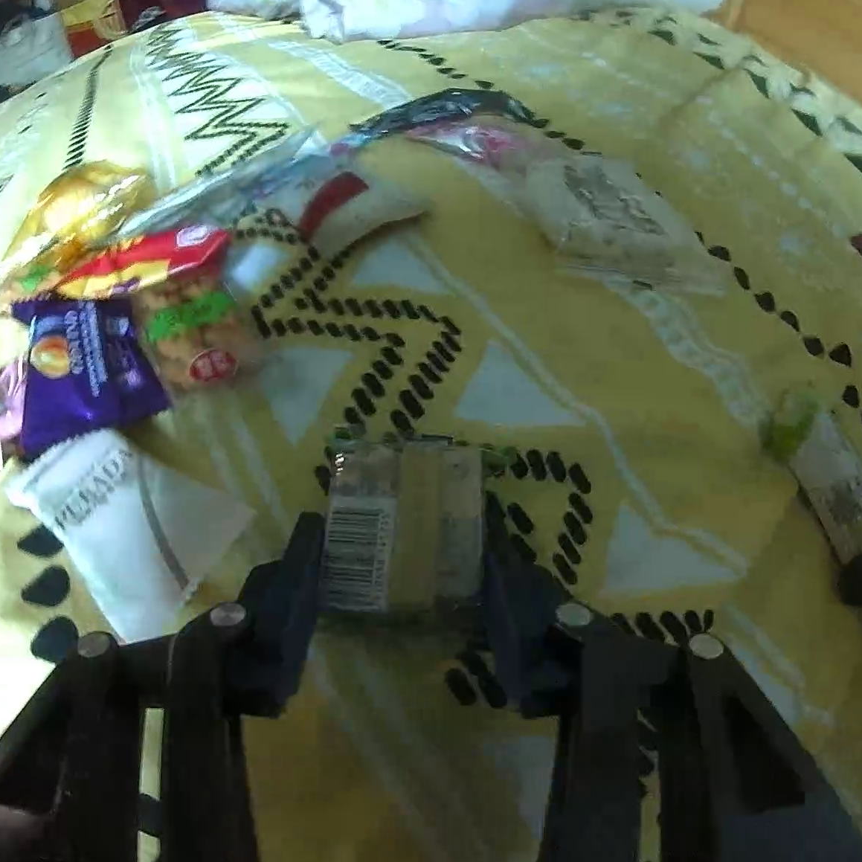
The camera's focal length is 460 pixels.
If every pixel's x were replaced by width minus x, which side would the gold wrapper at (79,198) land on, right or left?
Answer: Right
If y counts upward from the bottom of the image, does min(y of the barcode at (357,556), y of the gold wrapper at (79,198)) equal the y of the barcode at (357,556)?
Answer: Yes
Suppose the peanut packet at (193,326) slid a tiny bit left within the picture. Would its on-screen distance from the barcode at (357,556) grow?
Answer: Yes
